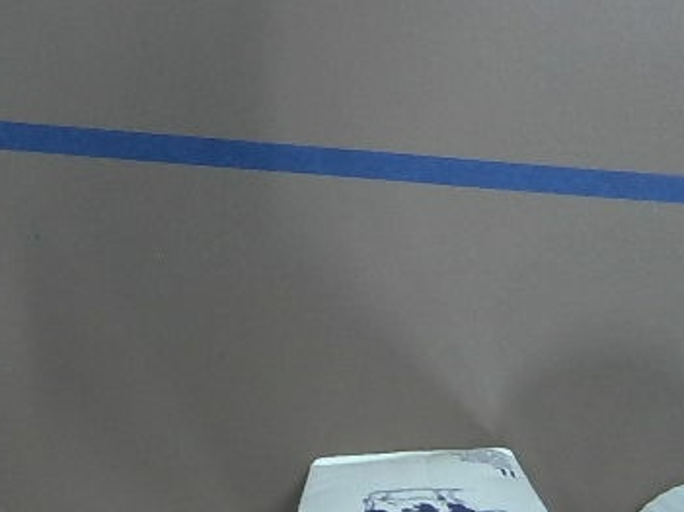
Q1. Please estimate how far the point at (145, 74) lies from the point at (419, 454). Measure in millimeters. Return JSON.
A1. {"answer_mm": 166}

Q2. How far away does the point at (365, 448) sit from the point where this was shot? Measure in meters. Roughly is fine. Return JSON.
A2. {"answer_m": 0.33}

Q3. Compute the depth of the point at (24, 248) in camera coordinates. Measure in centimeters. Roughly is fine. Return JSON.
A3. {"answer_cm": 32}

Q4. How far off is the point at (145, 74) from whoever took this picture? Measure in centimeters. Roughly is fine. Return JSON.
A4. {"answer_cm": 32}

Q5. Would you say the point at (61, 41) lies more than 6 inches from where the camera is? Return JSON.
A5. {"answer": true}

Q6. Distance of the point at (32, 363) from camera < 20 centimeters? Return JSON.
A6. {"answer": false}

